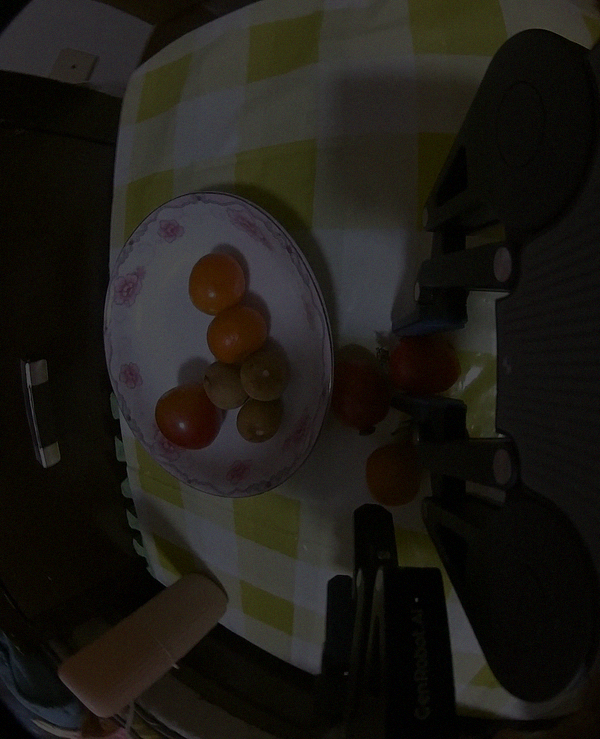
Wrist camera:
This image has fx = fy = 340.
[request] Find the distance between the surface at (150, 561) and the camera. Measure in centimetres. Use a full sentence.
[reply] Seen from the camera, the surface at (150, 561) lies at a depth of 32.2 cm.
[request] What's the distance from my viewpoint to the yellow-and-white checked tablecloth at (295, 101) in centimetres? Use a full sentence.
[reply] The image puts the yellow-and-white checked tablecloth at (295, 101) at a depth of 16.0 cm.
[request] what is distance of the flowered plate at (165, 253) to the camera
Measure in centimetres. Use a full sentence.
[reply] Looking through the camera, the flowered plate at (165, 253) is about 20.3 cm away.
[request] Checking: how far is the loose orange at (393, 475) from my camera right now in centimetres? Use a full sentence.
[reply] From the look of it, the loose orange at (393, 475) is 16.1 cm from the camera.
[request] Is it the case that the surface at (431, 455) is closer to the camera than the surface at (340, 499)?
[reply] Yes.
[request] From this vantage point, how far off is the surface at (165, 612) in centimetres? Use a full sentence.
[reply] The surface at (165, 612) lies at roughly 21.9 cm from the camera.
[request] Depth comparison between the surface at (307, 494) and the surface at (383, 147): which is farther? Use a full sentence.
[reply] Of the surface at (307, 494) and the surface at (383, 147), the one sitting further away is the surface at (307, 494).
